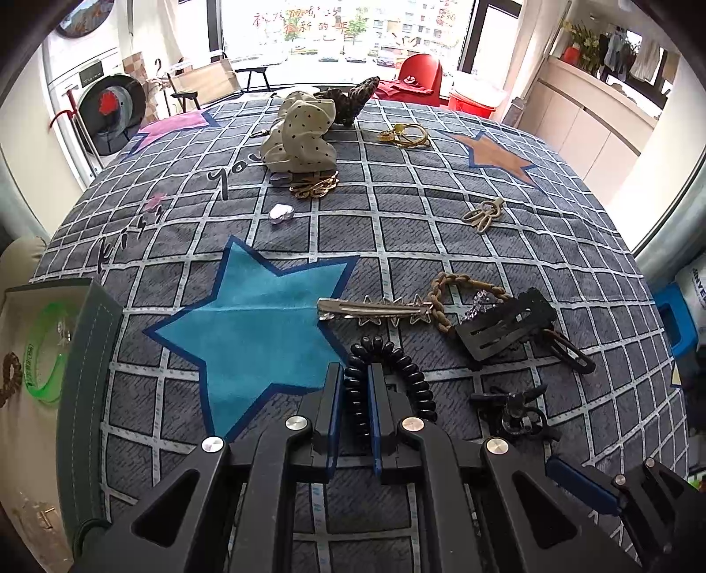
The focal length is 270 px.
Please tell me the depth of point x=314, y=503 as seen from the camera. Somewhere near 0.096 m.
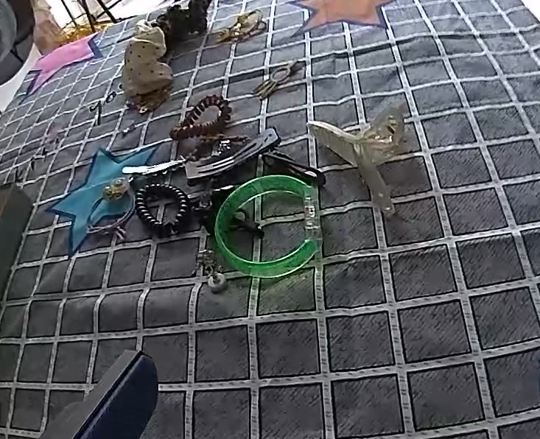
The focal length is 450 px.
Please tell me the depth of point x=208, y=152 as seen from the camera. Somewhere near 0.394 m.
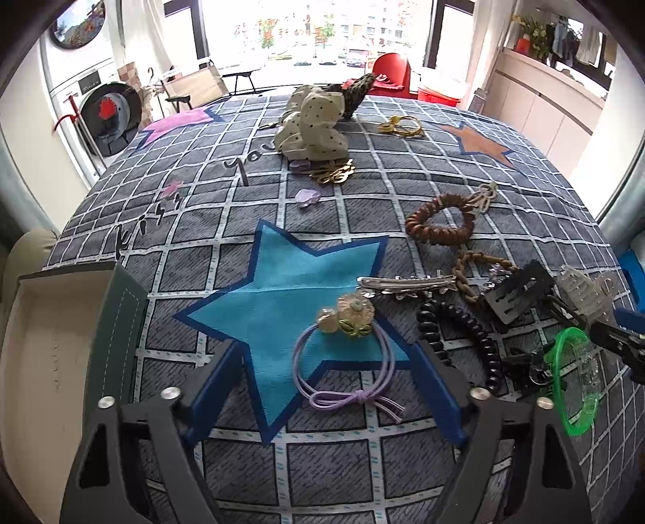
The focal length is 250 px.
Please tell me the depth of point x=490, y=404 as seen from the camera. Somewhere near 0.060 m.
